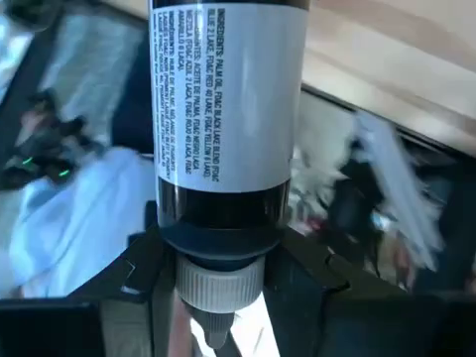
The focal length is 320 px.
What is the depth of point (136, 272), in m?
0.067
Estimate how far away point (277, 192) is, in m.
0.076
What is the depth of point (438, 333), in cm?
4.1
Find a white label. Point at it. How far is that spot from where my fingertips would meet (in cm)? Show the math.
Where the fingertips would meet: pixel (223, 233), depth ≈ 10.9 cm
White label: pixel (227, 46), depth ≈ 6.3 cm
Ahead = object depth - fingertip depth = 6.3 - 10.9 = -4.6 cm
Right of the fingertips ≈ -0.4 cm
Down from the fingertips ≈ -4.4 cm
Distance = sqrt(ahead^2 + right^2 + down^2) = sqrt((-4.6)^2 + (-0.4)^2 + (-4.4)^2) = 6.4 cm
